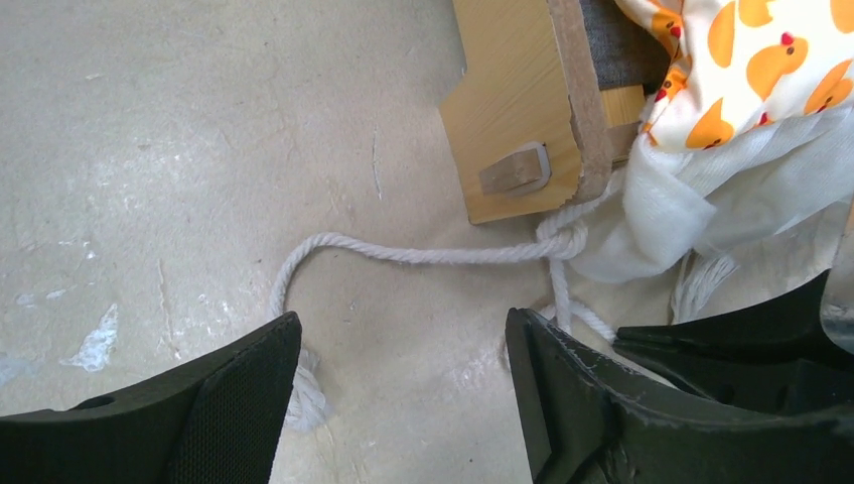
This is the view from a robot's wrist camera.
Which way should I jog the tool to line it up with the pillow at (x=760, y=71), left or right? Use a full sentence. In this image, the pillow sits on the gripper's right.
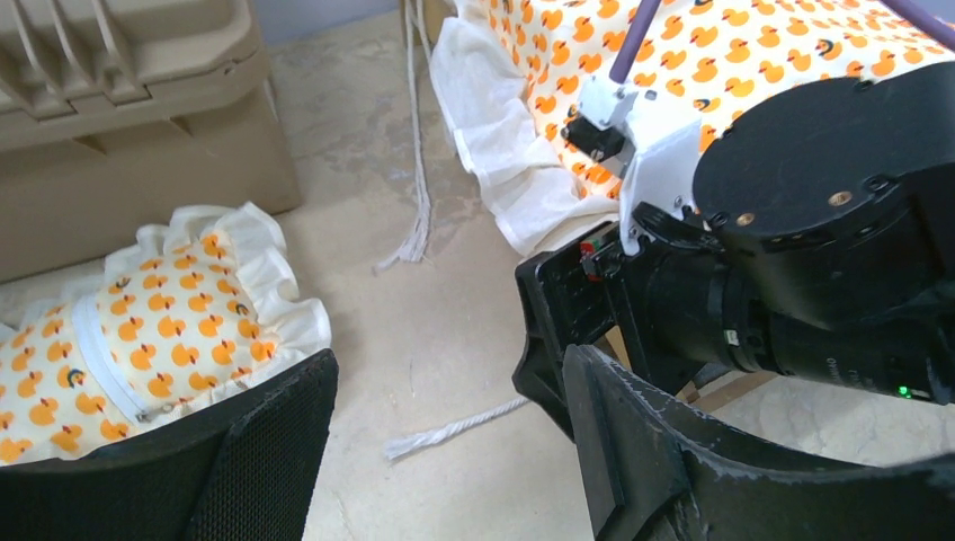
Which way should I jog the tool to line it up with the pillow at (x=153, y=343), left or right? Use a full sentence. In this image, the pillow at (x=153, y=343) sits on the gripper's left.
